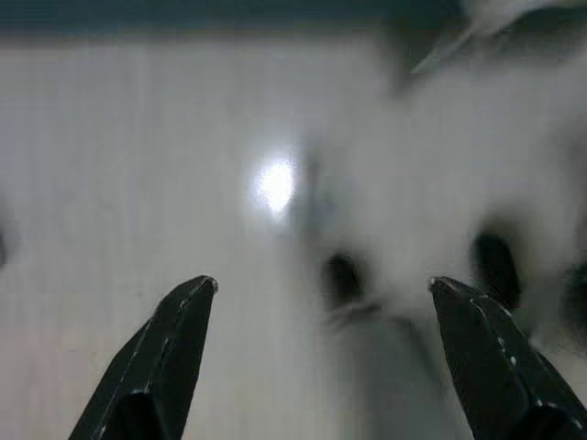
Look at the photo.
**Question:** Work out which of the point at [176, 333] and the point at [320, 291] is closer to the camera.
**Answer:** the point at [176, 333]

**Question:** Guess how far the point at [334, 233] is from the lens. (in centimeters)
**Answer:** 63.7 centimeters

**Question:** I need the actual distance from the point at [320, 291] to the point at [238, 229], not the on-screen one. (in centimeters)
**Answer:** 17.3 centimeters

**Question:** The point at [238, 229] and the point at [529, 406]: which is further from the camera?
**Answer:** the point at [238, 229]

